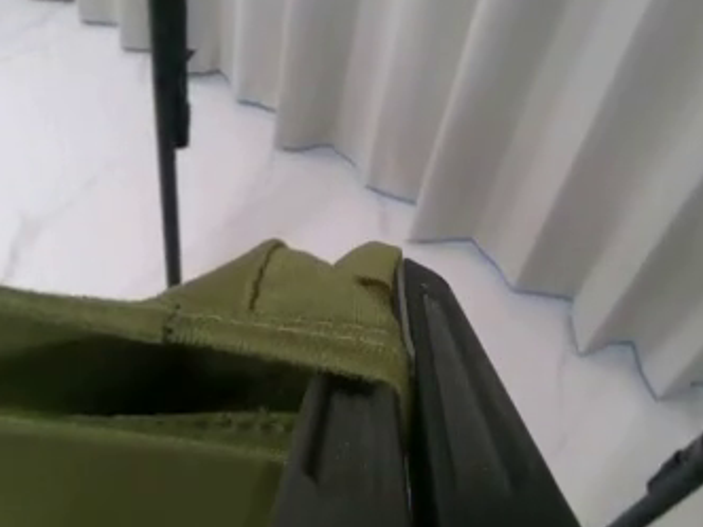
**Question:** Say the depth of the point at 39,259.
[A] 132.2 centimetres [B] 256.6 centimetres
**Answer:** A

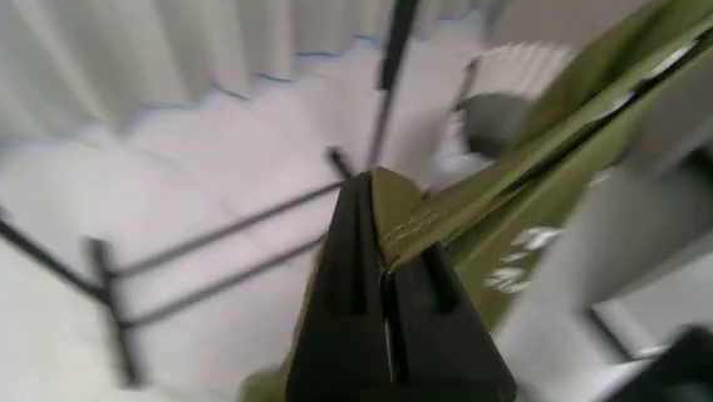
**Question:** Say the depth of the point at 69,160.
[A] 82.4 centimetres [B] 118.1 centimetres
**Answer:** B

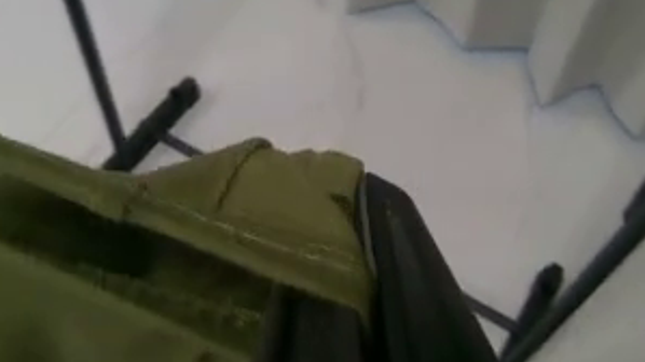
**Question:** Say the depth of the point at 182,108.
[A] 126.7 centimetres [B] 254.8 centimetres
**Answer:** A

